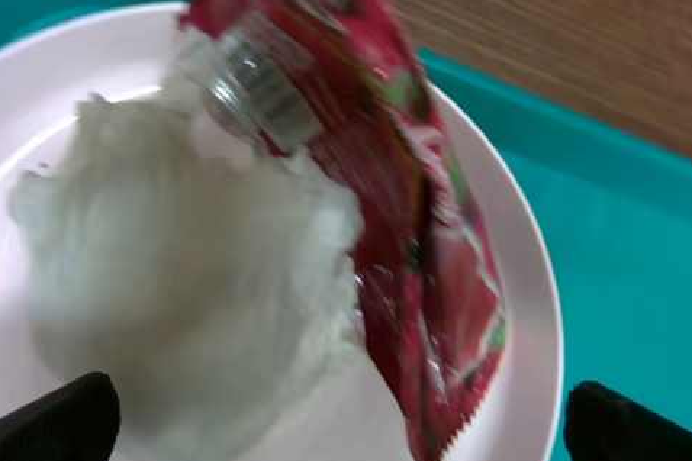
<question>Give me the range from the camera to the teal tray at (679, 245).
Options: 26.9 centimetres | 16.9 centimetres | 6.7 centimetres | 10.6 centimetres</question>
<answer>16.9 centimetres</answer>
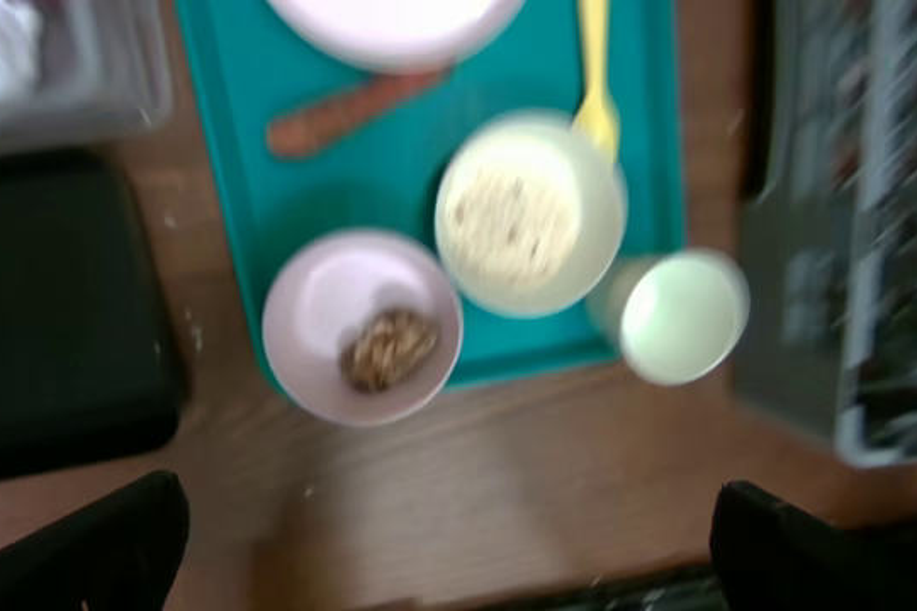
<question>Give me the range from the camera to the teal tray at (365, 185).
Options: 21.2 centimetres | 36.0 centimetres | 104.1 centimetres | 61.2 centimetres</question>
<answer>36.0 centimetres</answer>
